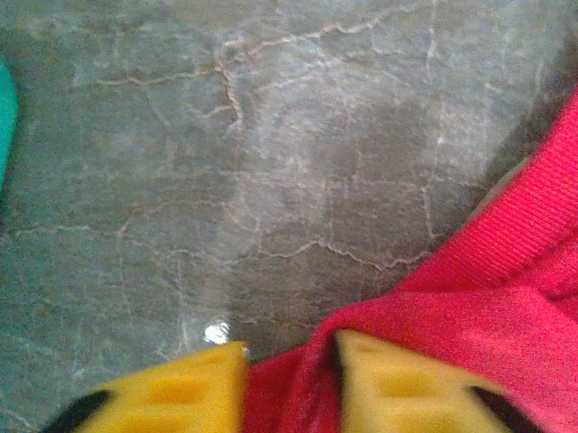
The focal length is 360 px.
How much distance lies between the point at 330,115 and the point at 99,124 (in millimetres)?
65

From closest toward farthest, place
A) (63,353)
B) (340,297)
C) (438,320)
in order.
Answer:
(438,320) → (340,297) → (63,353)

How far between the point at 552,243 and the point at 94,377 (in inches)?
5.30

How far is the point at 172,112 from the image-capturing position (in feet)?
0.31

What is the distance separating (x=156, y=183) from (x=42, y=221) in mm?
42

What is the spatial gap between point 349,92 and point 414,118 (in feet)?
0.05

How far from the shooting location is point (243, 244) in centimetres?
9.7

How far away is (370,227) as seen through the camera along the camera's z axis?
0.09 metres

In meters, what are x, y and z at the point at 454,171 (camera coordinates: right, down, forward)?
(0.040, -0.011, 0.083)

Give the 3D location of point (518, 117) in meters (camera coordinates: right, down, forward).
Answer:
(0.052, -0.022, 0.078)

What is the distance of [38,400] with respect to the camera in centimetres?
12.3

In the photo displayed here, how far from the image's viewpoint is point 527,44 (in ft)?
0.25

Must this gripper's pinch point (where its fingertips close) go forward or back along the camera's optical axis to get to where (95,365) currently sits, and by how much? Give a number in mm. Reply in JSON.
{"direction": "forward", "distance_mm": 22}

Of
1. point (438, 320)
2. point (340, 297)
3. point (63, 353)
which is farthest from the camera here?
point (63, 353)

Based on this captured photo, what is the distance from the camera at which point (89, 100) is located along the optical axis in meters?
0.10

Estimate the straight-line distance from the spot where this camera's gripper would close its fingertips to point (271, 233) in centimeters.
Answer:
3.1

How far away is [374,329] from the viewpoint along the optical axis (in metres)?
0.08

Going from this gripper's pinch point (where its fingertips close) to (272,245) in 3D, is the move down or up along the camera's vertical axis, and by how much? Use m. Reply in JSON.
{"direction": "up", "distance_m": 0.027}

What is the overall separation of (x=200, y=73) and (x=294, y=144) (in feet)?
0.10

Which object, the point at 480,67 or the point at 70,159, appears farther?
the point at 70,159

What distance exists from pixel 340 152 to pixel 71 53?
7.9 centimetres

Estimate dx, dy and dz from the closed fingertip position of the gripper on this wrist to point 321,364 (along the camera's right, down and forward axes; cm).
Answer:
(0.8, 0.2, -0.6)

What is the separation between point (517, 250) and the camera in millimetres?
75

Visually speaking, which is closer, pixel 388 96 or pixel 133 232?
pixel 388 96

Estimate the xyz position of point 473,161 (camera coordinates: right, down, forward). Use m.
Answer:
(0.044, -0.013, 0.082)

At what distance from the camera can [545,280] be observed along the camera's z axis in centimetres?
7.2

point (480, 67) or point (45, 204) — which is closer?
point (480, 67)
